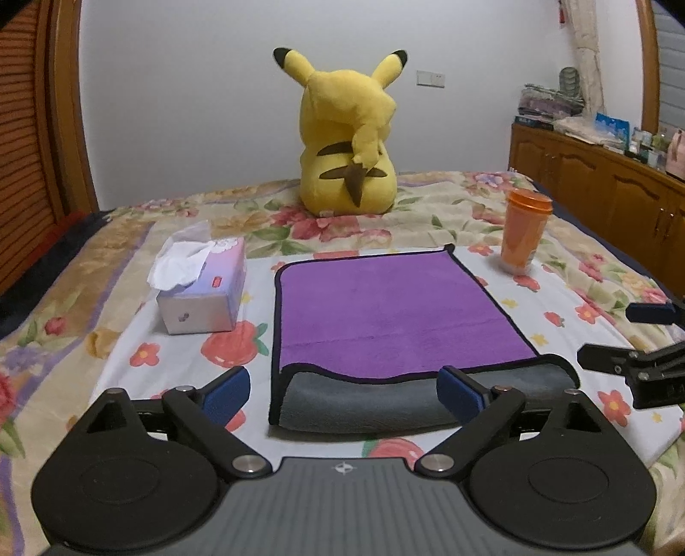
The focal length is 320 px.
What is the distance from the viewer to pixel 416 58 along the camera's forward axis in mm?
1340

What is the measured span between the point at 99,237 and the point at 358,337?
665mm

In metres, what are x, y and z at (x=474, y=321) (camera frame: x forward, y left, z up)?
(0.372, -0.159, -0.031)

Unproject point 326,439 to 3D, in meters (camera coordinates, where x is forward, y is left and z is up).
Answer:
(0.246, 0.016, -0.118)

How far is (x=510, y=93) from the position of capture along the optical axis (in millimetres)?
1480

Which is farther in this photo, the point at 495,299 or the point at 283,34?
the point at 283,34

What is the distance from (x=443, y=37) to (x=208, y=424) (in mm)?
1982

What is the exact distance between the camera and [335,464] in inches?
2.37

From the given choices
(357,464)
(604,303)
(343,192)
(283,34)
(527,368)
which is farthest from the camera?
(283,34)

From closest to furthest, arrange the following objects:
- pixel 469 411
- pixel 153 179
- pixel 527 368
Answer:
pixel 469 411 < pixel 527 368 < pixel 153 179

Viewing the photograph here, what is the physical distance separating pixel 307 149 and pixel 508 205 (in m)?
0.489

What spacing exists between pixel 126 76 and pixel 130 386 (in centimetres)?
175.8

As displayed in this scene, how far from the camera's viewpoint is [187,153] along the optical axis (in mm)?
1422

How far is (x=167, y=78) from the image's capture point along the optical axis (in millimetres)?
1154

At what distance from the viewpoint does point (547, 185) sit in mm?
1444

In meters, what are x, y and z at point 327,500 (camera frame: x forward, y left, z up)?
(0.050, 0.003, -0.037)

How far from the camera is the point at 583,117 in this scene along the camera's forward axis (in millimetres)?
1206

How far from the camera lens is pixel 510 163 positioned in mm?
1744

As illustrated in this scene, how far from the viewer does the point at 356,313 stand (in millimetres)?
386

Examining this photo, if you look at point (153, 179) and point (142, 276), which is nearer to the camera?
point (142, 276)

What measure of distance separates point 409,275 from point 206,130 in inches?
58.35

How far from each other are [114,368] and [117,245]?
410 millimetres

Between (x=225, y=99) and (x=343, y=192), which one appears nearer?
(x=343, y=192)
